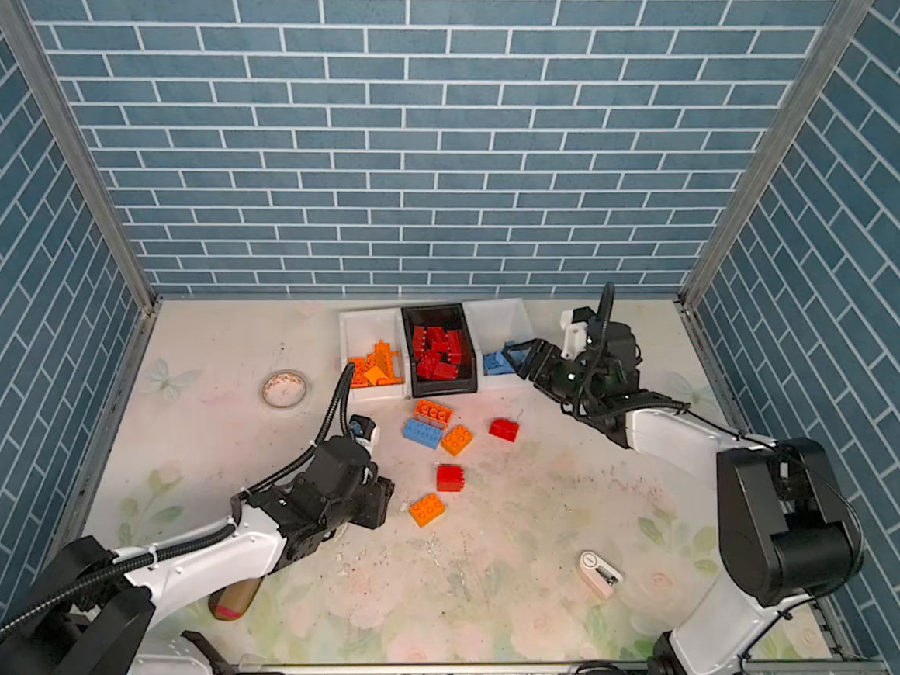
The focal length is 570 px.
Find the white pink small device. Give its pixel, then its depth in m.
(598, 572), 0.849 m
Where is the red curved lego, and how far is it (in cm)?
(498, 427), 101.4 cm
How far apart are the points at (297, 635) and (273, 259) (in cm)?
71.9
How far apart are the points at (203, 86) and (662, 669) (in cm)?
104.5
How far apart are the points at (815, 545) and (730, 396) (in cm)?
72.2
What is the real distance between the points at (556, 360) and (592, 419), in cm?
13.2
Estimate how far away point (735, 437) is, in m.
0.56
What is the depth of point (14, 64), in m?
0.85
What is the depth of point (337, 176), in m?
1.04
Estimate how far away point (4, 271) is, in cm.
81.4
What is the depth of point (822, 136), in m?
0.90
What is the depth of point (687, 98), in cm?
93.5
